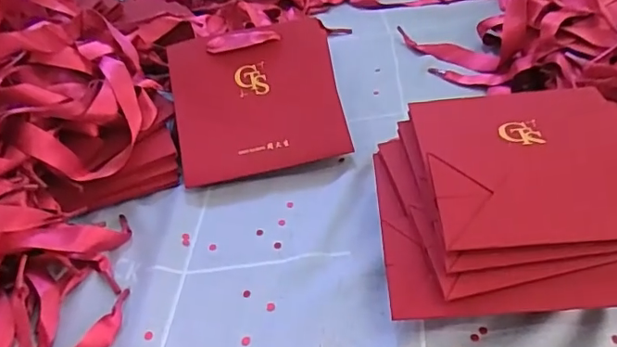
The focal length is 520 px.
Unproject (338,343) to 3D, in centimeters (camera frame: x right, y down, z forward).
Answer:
(1.8, 10.4, 31.9)

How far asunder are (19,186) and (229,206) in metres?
0.153

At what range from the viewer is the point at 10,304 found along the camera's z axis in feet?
1.142

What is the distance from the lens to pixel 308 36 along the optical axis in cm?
48.4

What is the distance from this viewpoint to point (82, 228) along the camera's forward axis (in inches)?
15.12

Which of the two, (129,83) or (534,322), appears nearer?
(534,322)

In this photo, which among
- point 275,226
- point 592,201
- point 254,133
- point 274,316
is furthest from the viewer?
point 254,133

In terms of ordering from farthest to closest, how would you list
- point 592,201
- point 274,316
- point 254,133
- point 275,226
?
1. point 254,133
2. point 275,226
3. point 274,316
4. point 592,201

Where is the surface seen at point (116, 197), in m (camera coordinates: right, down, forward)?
(-0.158, 0.019, 0.429)

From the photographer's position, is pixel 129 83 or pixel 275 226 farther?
pixel 129 83

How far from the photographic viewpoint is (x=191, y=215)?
1.358 ft

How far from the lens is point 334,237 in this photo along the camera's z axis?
0.383 metres

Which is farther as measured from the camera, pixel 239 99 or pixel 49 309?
pixel 239 99

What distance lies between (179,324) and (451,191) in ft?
0.638

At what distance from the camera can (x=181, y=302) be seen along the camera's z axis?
35.5cm

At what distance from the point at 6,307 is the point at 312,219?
0.217m

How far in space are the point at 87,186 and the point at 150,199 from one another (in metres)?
0.050

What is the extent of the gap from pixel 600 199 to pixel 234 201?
0.260m

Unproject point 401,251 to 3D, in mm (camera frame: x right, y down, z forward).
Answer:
(58, 49, 327)

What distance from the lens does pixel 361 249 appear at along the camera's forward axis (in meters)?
0.371

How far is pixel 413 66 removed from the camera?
0.547 meters

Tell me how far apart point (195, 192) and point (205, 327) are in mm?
129

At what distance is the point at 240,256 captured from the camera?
1.251 feet
